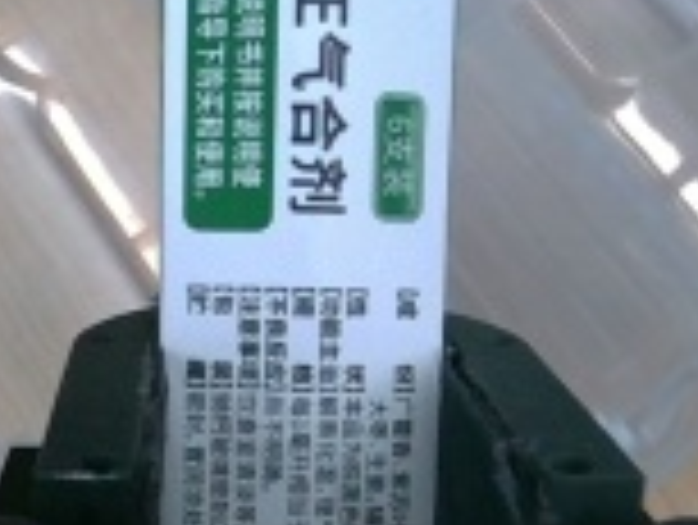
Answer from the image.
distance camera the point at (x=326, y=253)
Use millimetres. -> About 96 millimetres from the camera.
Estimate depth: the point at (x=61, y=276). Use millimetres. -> 350 millimetres or so.
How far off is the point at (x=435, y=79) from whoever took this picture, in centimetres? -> Roughly 9.8 centimetres.
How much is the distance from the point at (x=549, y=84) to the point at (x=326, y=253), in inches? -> Around 12.9 inches.
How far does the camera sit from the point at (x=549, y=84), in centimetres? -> Somewhere near 40.8 centimetres.
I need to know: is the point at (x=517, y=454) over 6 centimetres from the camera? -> Yes.
